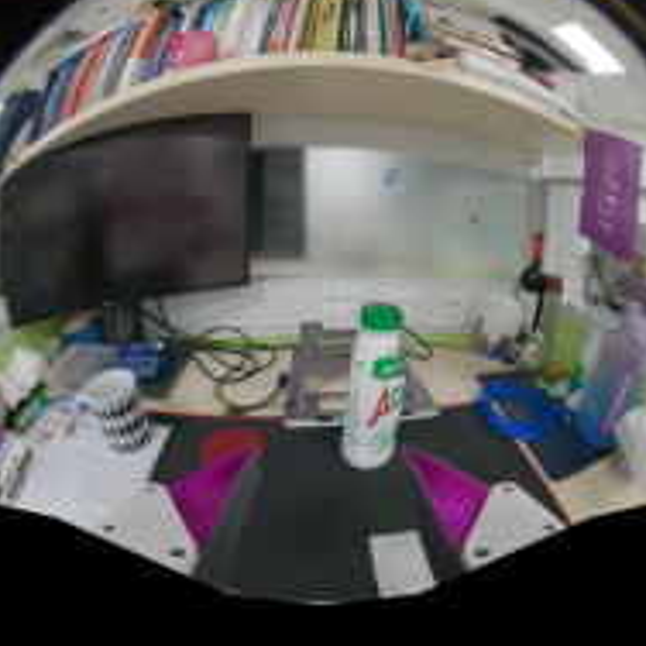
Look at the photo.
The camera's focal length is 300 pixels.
**Question:** What's the z-distance of the spot at pixel (544, 173) from the camera?
**Answer:** 49.0 centimetres

**Question:** how far away is the spot at pixel (341, 128) from the camera in this shot
**Answer:** 47.9 centimetres

**Question:** Calculate the distance from the spot at pixel (434, 280) to the spot at pixel (427, 527).
**Answer:** 57.4 centimetres

**Question:** Could you check if the spot at pixel (455, 156) is closer to the camera than 100 centimetres?
**Answer:** Yep

**Question:** dist the spot at pixel (455, 156) to the spot at pixel (424, 149)?
**Answer:** 7.0 centimetres

**Question:** Tell me the distance from the viewpoint to the spot at pixel (427, 527).
**Answer:** 8.4 centimetres

